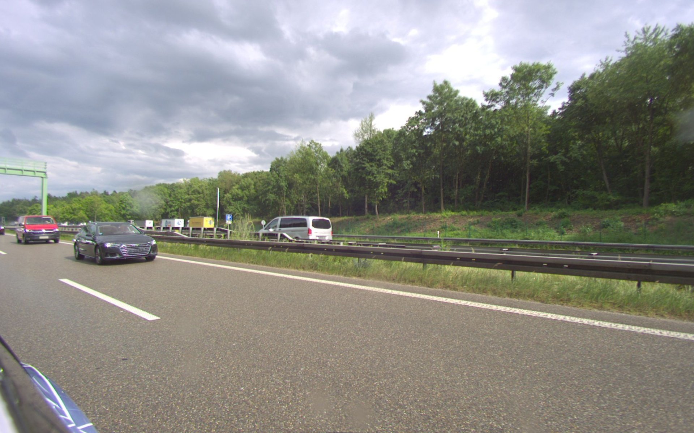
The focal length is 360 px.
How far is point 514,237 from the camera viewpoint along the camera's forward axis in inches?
1206

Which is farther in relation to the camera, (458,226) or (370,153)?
(370,153)

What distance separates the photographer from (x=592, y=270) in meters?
6.08

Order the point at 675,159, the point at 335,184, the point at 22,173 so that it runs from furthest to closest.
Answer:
the point at 335,184 → the point at 22,173 → the point at 675,159

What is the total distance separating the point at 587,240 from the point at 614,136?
1023 inches

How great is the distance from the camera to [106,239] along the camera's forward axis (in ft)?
42.5

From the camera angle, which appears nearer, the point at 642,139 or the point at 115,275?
the point at 115,275

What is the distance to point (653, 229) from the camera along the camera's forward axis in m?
25.9

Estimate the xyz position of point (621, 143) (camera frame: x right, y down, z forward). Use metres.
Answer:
(33.95, -8.50, 43.69)

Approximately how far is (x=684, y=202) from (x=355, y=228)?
1086 inches

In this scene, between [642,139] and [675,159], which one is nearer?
[675,159]

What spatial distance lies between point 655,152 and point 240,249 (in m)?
39.4

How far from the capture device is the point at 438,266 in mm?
8792

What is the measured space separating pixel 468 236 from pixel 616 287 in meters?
28.8

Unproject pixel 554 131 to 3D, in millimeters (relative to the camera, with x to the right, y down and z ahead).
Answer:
(25759, -9893, 43612)

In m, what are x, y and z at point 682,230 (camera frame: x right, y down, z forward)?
(23.48, 1.01, 24.86)

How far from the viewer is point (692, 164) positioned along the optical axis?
32190mm

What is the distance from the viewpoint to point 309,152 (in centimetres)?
6059

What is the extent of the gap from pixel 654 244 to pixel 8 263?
34487 millimetres

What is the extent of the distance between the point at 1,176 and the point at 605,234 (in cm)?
6041

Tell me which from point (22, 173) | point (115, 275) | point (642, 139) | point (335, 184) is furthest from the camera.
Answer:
point (335, 184)

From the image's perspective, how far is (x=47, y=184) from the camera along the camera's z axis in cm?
4398

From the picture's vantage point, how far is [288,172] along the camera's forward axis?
71470 millimetres
